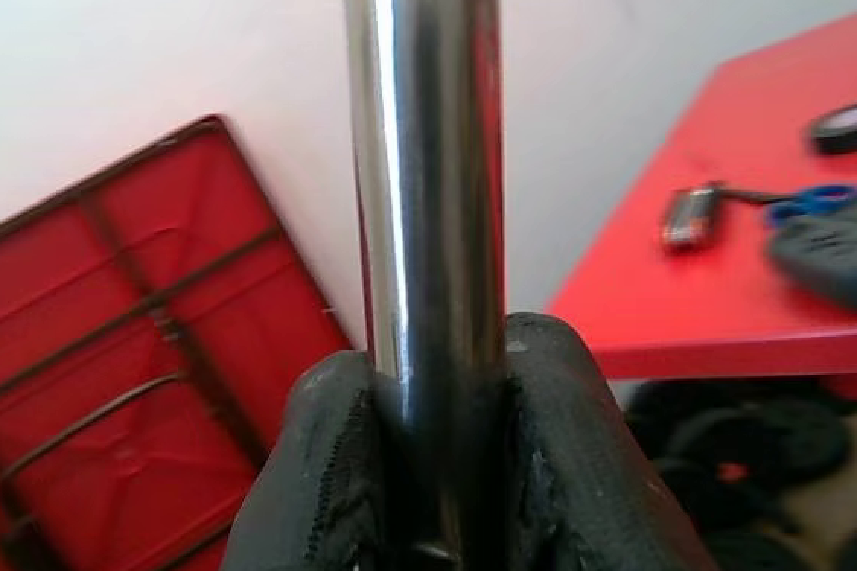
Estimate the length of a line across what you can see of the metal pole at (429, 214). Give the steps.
Real size ~ 1.7 cm
Endpoints: (360, 215), (499, 213)
Size in the image = sqrt((499 - 360)**2 + (215 - 213)**2) = 139 px
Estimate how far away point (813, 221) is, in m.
0.40
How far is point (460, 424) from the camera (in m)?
0.07
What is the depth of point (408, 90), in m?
0.07
